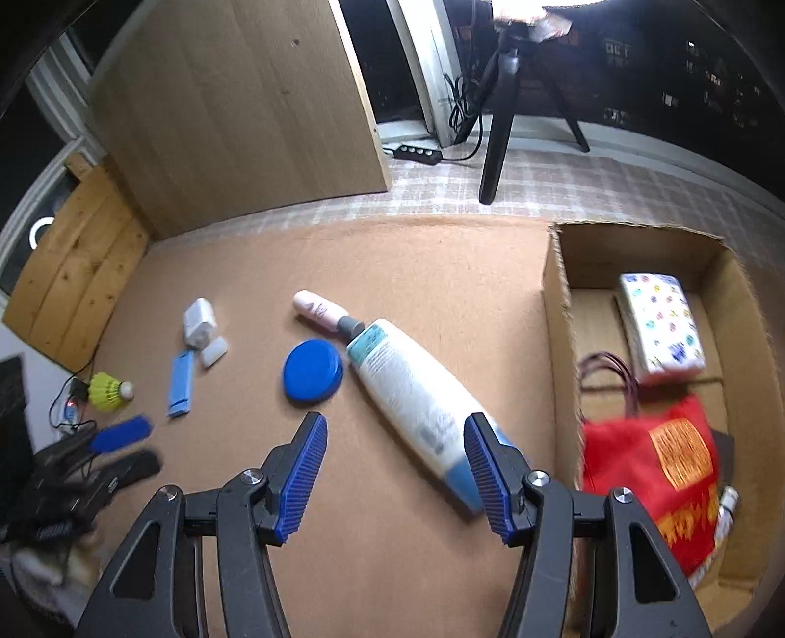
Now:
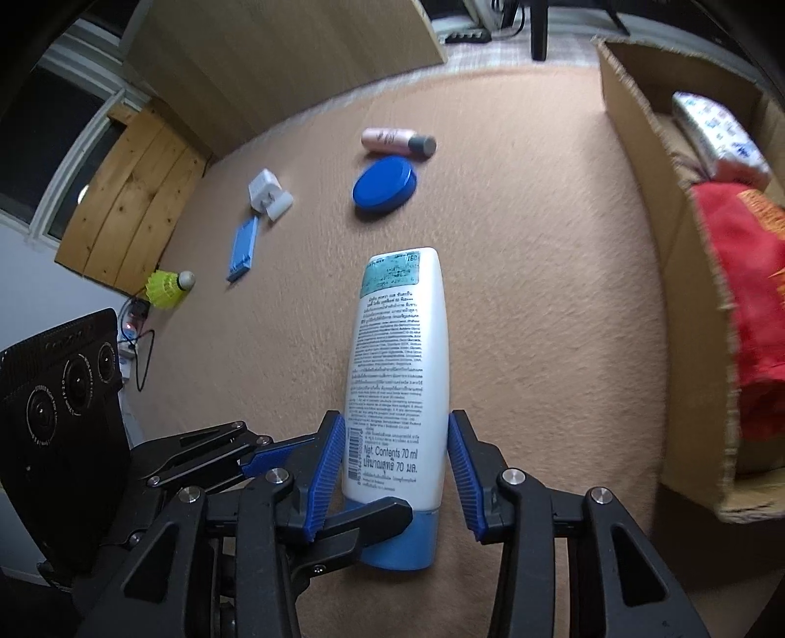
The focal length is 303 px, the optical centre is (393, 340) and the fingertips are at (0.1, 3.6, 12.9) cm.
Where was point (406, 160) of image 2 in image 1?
[334, 346]
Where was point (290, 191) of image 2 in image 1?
[224, 335]
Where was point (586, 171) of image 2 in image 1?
[507, 378]
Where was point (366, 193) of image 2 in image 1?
[295, 379]
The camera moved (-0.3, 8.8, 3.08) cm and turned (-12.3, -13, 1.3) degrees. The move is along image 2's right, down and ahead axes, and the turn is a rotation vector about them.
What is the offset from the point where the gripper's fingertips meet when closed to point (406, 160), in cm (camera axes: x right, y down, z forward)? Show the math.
Same point in image 1: (334, 346)
Lens distortion: too large to triangulate
Estimated depth ≈ 19.1 cm
Right of the camera ≈ 0.9 cm
Down from the camera ≈ -13.0 cm
Offset = (right, down, depth) - fingertips = (0.9, -13.0, 19.1) - (0.1, 3.6, 12.9) = (0.8, -16.6, 6.2) cm
Between the fingers? no
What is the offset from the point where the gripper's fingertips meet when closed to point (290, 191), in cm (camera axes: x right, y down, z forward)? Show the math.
Same point in image 1: (224, 335)
Lens distortion: too large to triangulate
Estimated depth ≈ 28.0 cm
Right of the camera ≈ -10.9 cm
Down from the camera ≈ -15.8 cm
Offset = (right, down, depth) - fingertips = (-10.9, -15.8, 28.0) - (0.1, 3.6, 12.9) = (-11.0, -19.4, 15.1) cm
Between the fingers? no
